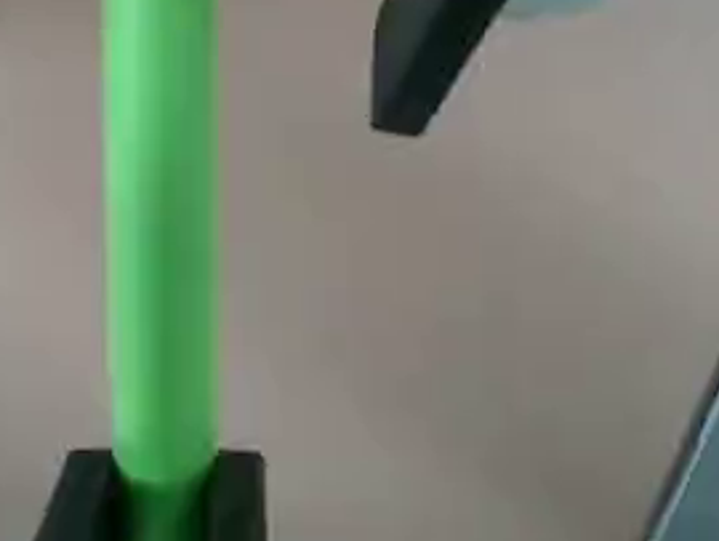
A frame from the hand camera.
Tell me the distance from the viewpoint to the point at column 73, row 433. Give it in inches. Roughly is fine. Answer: 21 in
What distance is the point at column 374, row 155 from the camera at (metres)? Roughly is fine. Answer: 0.53 m
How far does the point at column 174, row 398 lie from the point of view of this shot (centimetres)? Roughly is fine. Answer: 14 cm
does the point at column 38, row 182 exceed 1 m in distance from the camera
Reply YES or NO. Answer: NO
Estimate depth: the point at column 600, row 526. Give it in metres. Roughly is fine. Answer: 0.53 m
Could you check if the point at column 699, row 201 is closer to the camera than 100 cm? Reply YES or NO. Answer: YES
